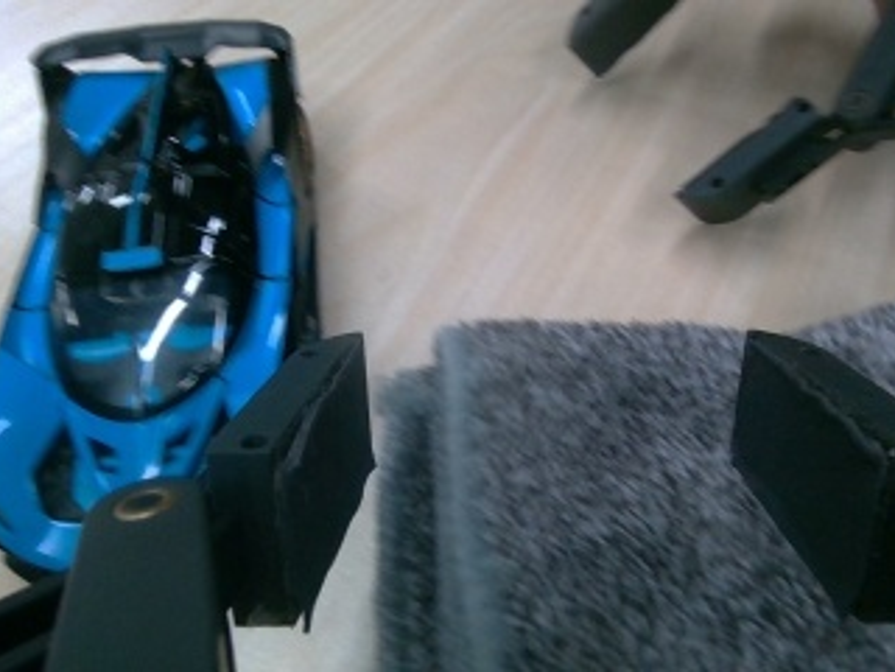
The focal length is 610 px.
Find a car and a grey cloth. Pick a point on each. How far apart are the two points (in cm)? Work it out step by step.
Car: at (163, 312), depth ≈ 13.1 cm
Grey cloth: at (588, 553), depth ≈ 12.5 cm
Difference across the image ≈ 10.4 cm
Depth difference = 13.1 − 12.5 = 0.6 cm
Straight-line distance = √(difference across the image² + depth difference²) = √(10.4² + 0.6²) = 10.4 cm
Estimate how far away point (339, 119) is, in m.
0.205
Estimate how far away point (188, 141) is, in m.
0.154
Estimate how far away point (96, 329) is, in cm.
13.0
